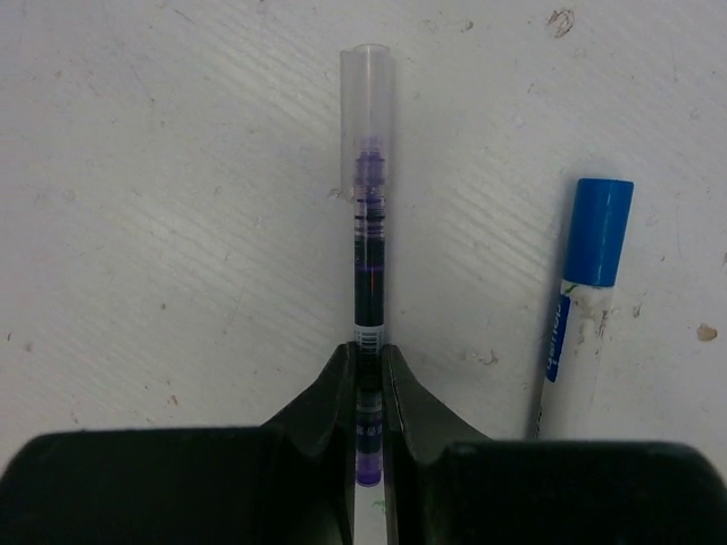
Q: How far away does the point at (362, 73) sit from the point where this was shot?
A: 12.9 cm
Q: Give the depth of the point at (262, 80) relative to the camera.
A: 13.7 cm
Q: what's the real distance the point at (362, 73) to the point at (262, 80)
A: 3.2 cm
